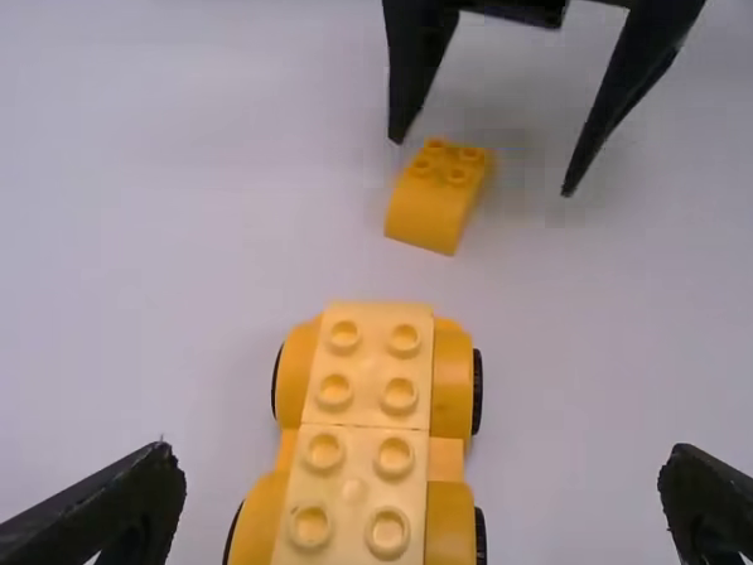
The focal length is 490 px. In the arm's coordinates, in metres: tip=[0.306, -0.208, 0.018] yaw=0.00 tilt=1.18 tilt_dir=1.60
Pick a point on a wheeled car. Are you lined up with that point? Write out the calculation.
Wheeled car: pixel (365, 477)
Where the gripper would land if it went straight down: (422, 503)
Offset right in the image ≈ -0.013 m
Offset up in the image ≈ 0.006 m
Image right, in the arm's axes = (cos(yaw), sin(yaw)) = (cos(0.00), sin(0.00)) = (1.000, 0.000)
Image up, in the arm's axes = (-sin(yaw), cos(yaw)) = (0.000, 1.000)
Move = offset right × image right + offset up × image up = -0.013 × (1.000, 0.000) + 0.006 × (0.000, 1.000) = (-0.013, 0.006) m
New position = tip + move = (0.306, -0.208) + (-0.013, 0.006) = (0.293, -0.202) m
Distance to move = √((-0.013)² + 0.006²) = 0.014 m
Lined up (within 0.02 m)? 0.014 < 0.02, so yes
